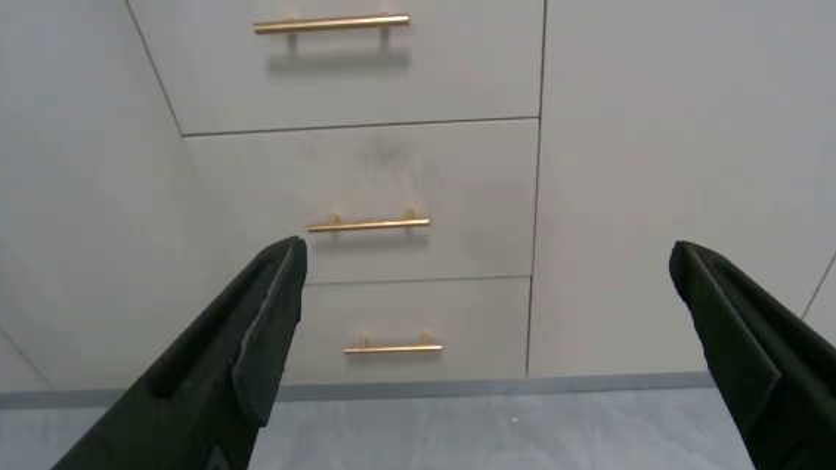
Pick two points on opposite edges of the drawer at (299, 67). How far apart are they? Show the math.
Real size ≈ 41.3 cm
Endpoints: (157, 67), (539, 67)
Size in the image = 539 − 157 = 382 px
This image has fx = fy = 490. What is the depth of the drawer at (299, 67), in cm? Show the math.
Depth = focal length × real size ÷ size in the image = 490 × 41.3 ÷ 382 = 53.0 cm
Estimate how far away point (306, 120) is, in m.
0.557
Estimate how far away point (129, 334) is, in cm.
80.0
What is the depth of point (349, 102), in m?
0.545
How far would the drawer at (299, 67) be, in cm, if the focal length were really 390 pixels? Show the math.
Depth = focal length × real size ÷ size in the image = 390 × 41.3 ÷ 382 = 42.2 cm
